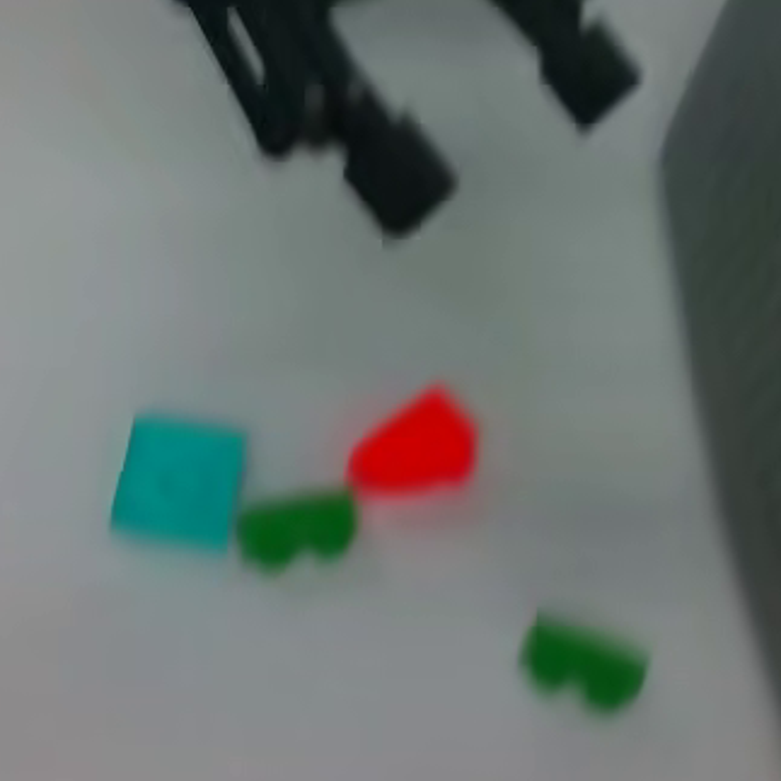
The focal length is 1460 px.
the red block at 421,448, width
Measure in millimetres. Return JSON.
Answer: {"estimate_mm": 26}
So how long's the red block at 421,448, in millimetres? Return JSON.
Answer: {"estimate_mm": 36}
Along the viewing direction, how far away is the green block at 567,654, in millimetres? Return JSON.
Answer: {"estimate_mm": 388}
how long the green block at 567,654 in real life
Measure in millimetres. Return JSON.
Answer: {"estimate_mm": 32}
